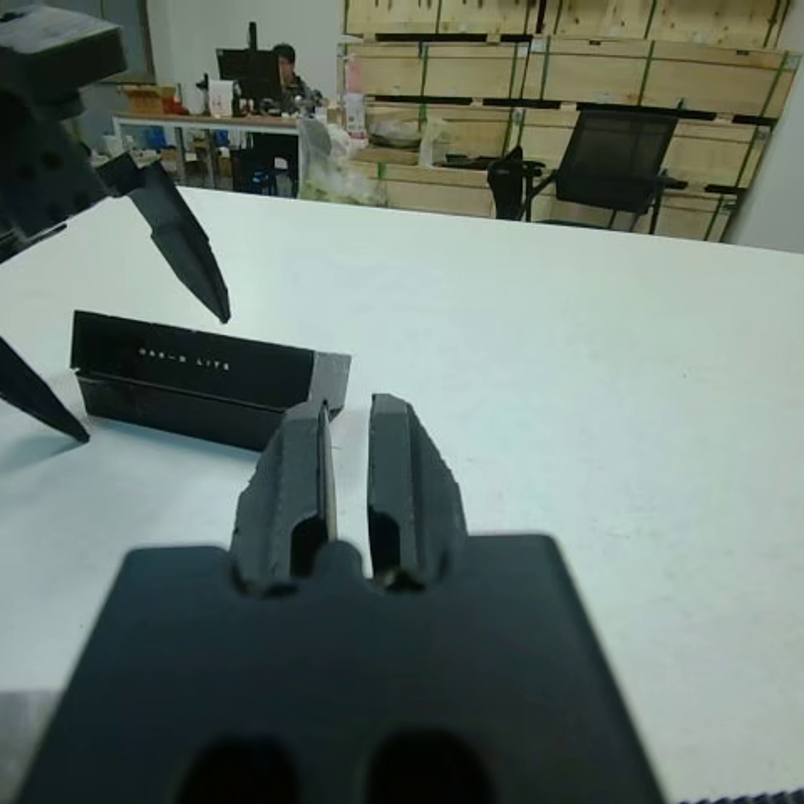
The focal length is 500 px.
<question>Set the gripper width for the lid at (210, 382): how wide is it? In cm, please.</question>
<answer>2.5 centimetres</answer>
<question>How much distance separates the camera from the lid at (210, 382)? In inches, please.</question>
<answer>8.4 inches</answer>
